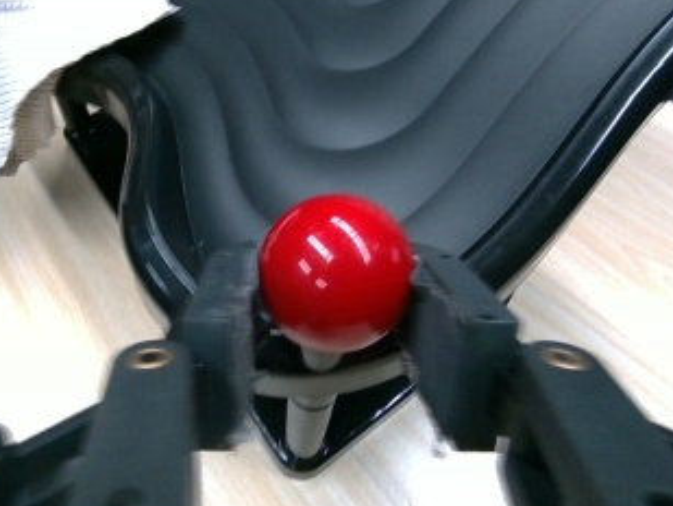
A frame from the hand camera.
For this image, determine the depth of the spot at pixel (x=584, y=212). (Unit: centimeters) 31.5 cm
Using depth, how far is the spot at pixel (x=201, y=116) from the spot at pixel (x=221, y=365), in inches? 5.1 in
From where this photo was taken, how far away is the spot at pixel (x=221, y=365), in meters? 0.071 m
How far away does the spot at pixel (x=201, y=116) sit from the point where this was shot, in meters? 0.177 m
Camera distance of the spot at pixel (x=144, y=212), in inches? 5.3 in
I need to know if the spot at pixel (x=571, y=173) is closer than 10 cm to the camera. no
